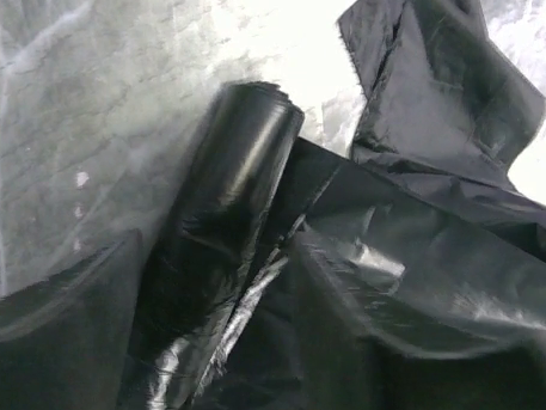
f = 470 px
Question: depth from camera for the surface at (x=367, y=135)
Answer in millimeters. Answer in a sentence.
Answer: The surface at (x=367, y=135) has a depth from the camera of 218 mm.

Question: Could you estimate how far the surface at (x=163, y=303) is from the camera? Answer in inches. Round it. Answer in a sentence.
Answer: In camera coordinates, the surface at (x=163, y=303) has a depth of 6 in.

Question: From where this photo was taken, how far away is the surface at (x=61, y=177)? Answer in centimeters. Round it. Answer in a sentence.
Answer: Measured from the camera, the surface at (x=61, y=177) is 13 cm away.

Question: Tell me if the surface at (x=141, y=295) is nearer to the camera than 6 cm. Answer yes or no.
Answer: no

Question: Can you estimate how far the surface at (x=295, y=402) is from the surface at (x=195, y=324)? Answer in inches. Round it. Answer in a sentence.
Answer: A straight line from the surface at (x=195, y=324) to the surface at (x=295, y=402) would be 2 in long.

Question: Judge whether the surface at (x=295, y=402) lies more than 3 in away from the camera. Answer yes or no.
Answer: yes

